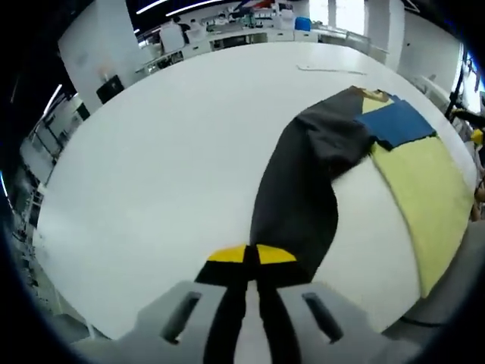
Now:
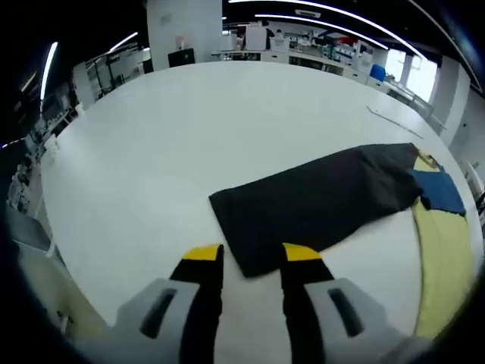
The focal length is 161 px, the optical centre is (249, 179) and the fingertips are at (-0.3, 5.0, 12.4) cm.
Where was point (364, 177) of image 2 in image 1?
[311, 146]
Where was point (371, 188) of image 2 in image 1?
[321, 155]
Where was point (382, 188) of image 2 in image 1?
[333, 150]
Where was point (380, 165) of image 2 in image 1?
[324, 126]
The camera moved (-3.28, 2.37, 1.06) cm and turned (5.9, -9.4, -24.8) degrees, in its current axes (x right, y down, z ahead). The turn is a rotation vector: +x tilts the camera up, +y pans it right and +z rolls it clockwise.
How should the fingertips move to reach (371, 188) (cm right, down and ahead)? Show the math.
Same point in image 1: (321, 155)
Lens distortion: too large to triangulate
Estimated depth ≈ 15.9 cm
Right of the camera ≈ 15.4 cm
Down from the camera ≈ 1.1 cm
From the fingertips = (right, down, depth) − fingertips = (15.4, 1.1, 15.9) − (-0.3, 5.0, 12.4) = (15.7, -3.9, 3.5) cm
Between the fingers? no
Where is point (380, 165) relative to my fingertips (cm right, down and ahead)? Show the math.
Same point in image 1: (324, 126)
Lens distortion: too large to triangulate
Estimated depth ≈ 18.0 cm
Right of the camera ≈ 19.5 cm
Down from the camera ≈ -2.1 cm
From the fingertips = (right, down, depth) − fingertips = (19.5, -2.1, 18.0) − (-0.3, 5.0, 12.4) = (19.8, -7.1, 5.6) cm
Between the fingers? no
